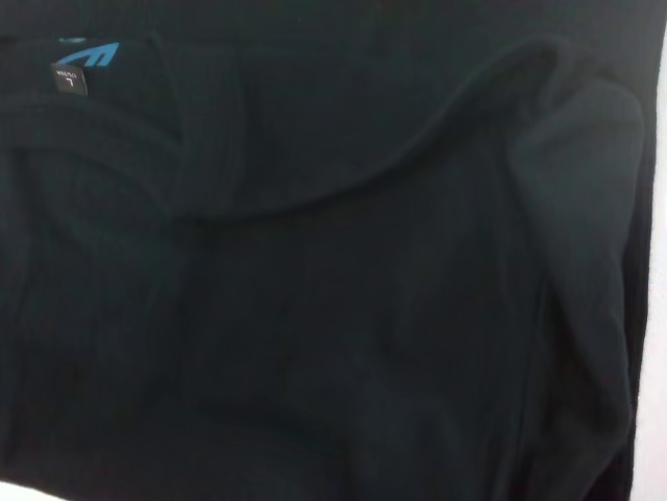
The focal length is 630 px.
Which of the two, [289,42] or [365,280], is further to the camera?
[289,42]

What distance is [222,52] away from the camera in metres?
0.311

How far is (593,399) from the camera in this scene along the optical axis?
0.202 meters

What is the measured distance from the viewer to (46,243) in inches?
11.73

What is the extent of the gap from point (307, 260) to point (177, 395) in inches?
2.88

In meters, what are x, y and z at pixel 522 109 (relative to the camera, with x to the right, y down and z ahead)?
(0.071, -0.055, 0.247)

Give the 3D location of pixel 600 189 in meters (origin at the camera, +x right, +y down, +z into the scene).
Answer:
(0.093, -0.022, 0.227)

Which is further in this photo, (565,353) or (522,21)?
(522,21)

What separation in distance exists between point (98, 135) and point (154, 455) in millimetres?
162

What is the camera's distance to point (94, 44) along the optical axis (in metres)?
0.342

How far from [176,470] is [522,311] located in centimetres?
13.9

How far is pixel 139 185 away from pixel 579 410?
210mm

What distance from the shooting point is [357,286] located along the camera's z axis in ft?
0.795

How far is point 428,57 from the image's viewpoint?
0.271m

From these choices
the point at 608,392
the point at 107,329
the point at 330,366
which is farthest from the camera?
the point at 107,329

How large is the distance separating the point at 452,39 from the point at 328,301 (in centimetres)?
12.5

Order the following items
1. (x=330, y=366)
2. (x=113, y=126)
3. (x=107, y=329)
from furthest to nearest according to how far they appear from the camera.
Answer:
1. (x=113, y=126)
2. (x=107, y=329)
3. (x=330, y=366)

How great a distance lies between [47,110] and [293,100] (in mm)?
142

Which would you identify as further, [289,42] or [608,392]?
[289,42]

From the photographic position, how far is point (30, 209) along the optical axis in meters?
0.311

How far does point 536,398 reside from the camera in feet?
0.681

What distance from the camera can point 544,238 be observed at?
0.735 ft

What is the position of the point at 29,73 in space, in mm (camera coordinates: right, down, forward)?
(-171, -98, 351)
